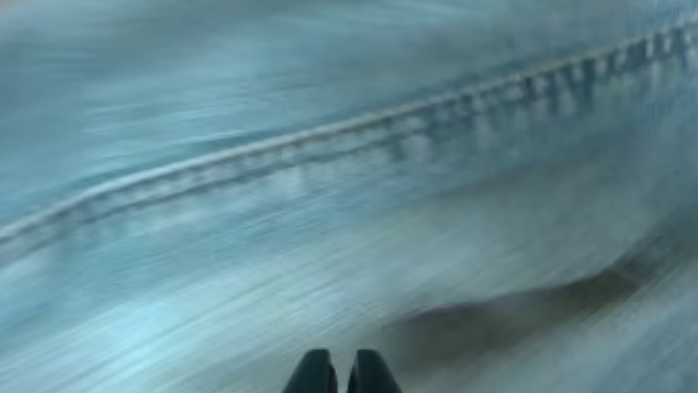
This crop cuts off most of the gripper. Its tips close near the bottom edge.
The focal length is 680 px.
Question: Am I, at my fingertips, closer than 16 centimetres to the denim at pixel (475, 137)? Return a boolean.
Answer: True

